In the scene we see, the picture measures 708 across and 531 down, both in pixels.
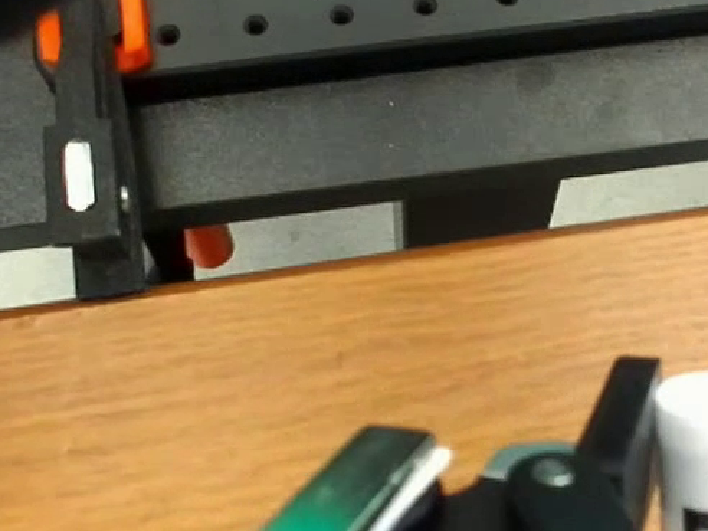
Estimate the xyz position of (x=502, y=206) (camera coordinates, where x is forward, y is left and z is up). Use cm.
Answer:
(33.6, -4.8, 1.9)

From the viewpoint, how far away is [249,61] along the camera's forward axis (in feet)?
1.052

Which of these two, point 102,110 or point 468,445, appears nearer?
point 468,445

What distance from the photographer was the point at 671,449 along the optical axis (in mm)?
144

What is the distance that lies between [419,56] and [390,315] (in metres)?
0.092

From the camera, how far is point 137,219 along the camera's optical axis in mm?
296

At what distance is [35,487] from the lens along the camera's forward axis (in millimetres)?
268

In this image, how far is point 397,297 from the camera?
0.280 m

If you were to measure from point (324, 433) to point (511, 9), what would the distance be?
5.65 inches

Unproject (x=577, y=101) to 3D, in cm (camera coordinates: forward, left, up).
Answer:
(32.1, -6.9, 5.1)

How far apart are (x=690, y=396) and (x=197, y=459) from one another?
15.1cm

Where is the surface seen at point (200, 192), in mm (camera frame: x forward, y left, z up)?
(317, 43, 21)

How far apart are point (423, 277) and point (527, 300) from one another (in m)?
0.028

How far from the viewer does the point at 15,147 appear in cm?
32.7

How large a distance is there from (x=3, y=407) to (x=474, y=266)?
121 mm

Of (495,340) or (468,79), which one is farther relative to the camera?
(468,79)

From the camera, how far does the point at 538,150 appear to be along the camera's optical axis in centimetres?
31.6

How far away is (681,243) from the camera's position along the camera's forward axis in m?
0.280

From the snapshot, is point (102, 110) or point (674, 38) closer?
point (102, 110)

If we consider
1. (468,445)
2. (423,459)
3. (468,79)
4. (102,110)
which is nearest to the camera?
(423,459)

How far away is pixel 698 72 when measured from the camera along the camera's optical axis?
0.323 meters

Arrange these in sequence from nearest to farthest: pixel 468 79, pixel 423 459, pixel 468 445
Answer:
1. pixel 423 459
2. pixel 468 445
3. pixel 468 79

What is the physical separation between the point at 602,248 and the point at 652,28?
0.088 meters
